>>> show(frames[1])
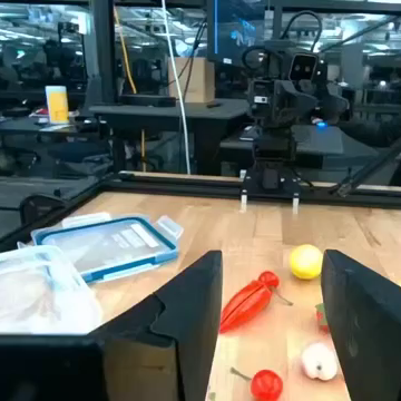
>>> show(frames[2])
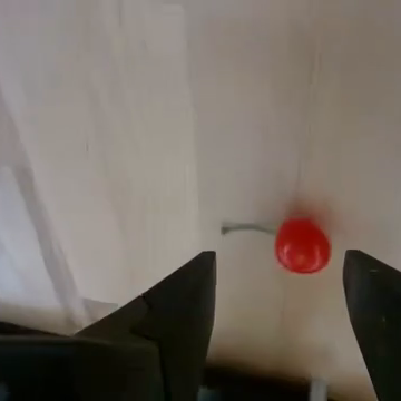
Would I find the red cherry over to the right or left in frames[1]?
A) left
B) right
B
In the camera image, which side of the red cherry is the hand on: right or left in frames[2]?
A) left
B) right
A
